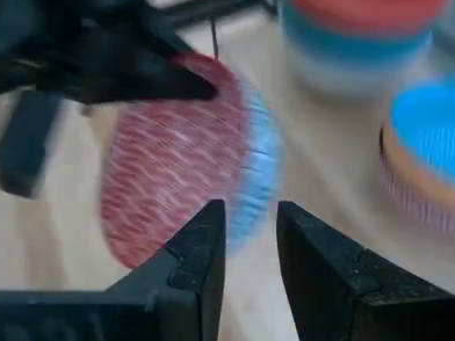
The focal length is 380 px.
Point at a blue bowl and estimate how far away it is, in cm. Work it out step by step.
Pixel: (326, 44)
Edge pixels: (280, 19), (412, 54)
Size in pixels = sqrt((412 - 280)**2 + (54 - 19)**2) = 137 px
Actual size ~ 13.2 cm
Depth = focal length * actual size / size in pixels = 380 * 13.2 / 137 = 36.6 cm
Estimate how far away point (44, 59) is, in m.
0.19
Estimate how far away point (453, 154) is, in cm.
28.4
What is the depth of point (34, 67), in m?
0.19
